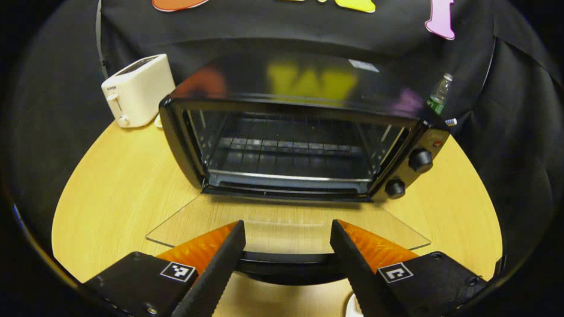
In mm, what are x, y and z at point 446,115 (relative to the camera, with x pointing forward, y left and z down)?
(628, -775, -214)

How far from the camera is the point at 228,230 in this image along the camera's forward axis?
0.444ft

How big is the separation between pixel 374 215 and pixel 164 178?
360 millimetres

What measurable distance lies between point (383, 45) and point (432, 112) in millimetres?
508

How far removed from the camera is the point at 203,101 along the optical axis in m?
0.155

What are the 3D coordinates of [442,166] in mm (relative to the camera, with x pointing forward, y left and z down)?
(345, -390, 31)

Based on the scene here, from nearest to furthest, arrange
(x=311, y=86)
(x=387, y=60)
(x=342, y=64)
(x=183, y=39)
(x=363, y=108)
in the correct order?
(x=363, y=108), (x=311, y=86), (x=342, y=64), (x=183, y=39), (x=387, y=60)

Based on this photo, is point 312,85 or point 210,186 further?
point 210,186

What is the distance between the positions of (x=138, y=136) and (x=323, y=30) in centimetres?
62.1

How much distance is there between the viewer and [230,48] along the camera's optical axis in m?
0.493

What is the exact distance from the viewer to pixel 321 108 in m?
0.156

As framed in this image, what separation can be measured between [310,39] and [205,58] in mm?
347

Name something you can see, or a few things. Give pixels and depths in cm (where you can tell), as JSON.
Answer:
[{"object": "dark door handle", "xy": [288, 269], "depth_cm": 13.8}, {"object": "wooden table", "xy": [115, 185]}, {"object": "black electric oven", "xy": [294, 137], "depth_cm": 31.8}, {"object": "white toaster", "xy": [139, 90], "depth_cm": 31.3}]

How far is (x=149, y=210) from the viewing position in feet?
0.800

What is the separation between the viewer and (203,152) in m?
0.225

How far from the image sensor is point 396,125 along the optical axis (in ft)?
0.543

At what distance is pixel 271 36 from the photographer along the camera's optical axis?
1.552 ft

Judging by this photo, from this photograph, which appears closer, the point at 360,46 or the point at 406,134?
the point at 406,134
